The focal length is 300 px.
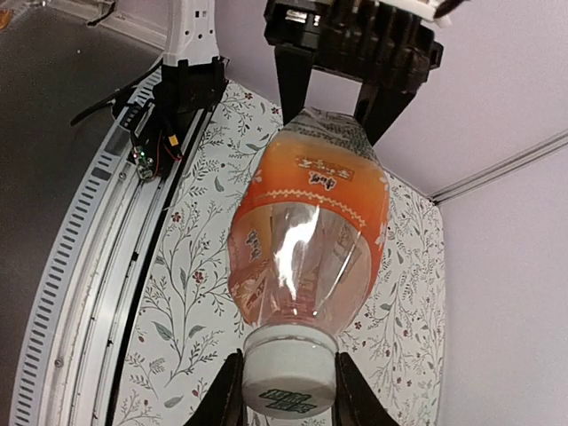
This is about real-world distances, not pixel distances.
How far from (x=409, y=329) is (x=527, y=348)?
0.296 m

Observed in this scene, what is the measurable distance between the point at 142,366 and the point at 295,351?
35.2cm

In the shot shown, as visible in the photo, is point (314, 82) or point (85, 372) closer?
point (85, 372)

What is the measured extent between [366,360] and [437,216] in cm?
50.4

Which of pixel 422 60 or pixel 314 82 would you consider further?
pixel 314 82

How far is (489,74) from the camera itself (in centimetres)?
48.2

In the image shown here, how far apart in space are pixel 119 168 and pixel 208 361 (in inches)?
12.05

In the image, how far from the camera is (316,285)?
0.099 meters

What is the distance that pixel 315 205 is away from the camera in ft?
0.358

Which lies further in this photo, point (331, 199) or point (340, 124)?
point (340, 124)

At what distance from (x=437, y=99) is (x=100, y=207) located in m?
0.672

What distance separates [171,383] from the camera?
33.8 cm

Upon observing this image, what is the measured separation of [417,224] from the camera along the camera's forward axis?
74.2cm

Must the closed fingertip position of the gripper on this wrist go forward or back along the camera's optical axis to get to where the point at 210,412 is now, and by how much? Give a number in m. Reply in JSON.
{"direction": "back", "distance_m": 0.034}

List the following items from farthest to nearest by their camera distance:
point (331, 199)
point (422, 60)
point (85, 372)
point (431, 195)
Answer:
point (431, 195) → point (85, 372) → point (331, 199) → point (422, 60)

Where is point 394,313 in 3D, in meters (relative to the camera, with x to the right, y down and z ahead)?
(0.233, 0.219, 0.594)

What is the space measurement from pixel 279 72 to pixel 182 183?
0.336m

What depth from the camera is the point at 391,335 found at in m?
0.569

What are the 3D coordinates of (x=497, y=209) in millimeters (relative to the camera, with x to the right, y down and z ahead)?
(576, -6, 683)

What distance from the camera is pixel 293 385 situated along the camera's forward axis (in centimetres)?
7.4

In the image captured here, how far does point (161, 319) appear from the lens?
1.197 feet

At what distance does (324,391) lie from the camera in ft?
0.245

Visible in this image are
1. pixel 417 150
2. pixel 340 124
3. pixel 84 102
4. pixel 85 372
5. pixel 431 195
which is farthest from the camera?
pixel 431 195

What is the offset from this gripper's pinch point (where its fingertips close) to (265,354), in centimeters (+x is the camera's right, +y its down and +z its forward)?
(-0.7, -1.1, -1.4)

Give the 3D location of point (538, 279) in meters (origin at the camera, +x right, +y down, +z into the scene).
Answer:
(0.585, 0.157, 0.516)

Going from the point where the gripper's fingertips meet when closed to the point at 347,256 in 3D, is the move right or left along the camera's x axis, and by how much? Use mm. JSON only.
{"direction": "right", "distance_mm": 21}

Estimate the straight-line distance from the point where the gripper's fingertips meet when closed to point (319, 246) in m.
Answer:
0.043
